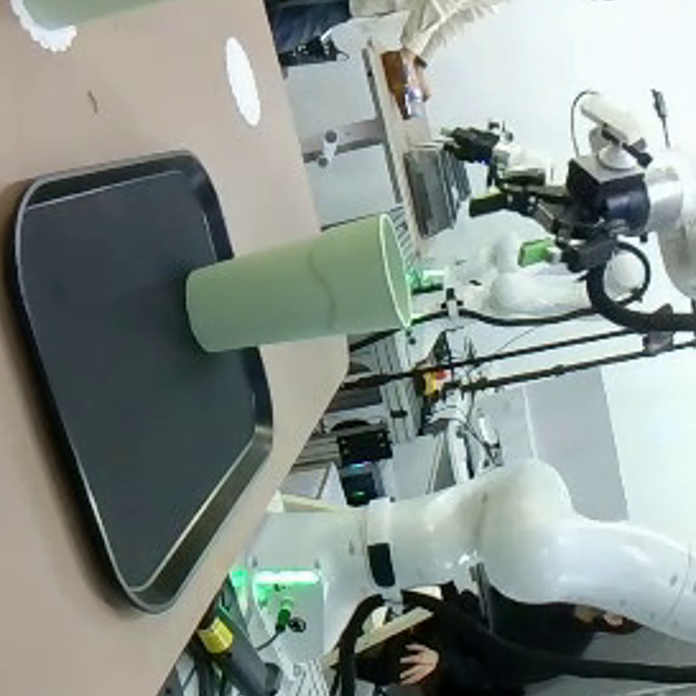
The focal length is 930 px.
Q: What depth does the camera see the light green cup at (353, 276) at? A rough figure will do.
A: In this image, the depth of the light green cup at (353, 276) is roughly 64 cm.
